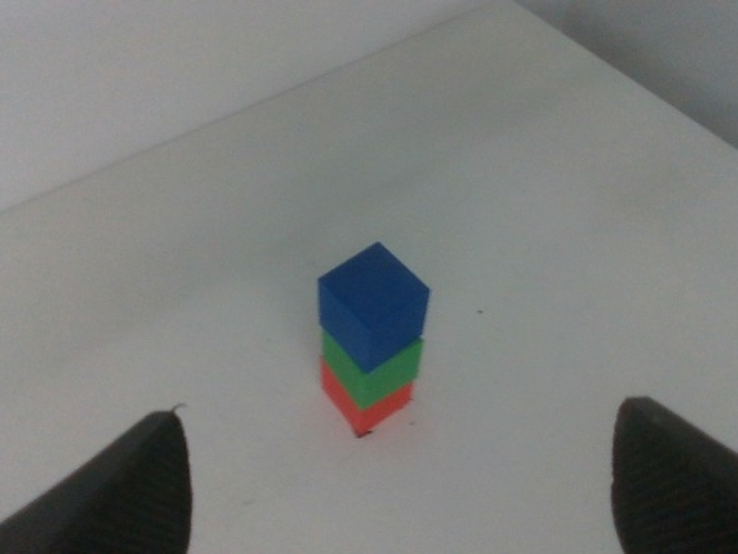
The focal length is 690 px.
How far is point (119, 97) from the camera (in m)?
0.64
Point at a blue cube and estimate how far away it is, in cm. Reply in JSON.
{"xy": [372, 293], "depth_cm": 42.5}
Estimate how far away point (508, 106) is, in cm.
74.9
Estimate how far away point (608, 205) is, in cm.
66.8
